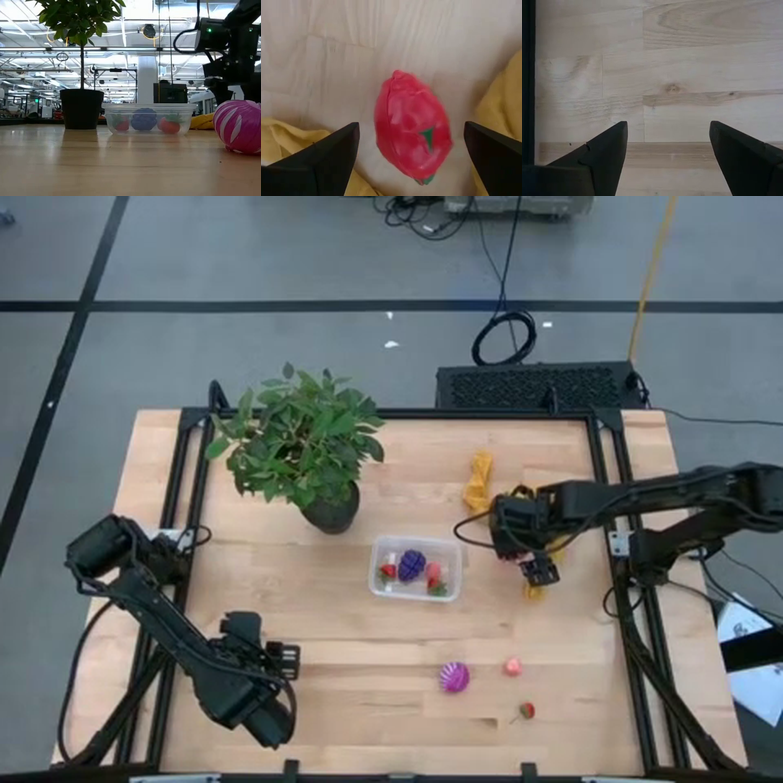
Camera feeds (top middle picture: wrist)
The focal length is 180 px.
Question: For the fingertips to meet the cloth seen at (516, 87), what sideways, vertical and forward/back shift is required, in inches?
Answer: right 2.8 in; up 0.9 in; forward 0.6 in

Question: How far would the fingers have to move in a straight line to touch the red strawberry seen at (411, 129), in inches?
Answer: 0.6 in

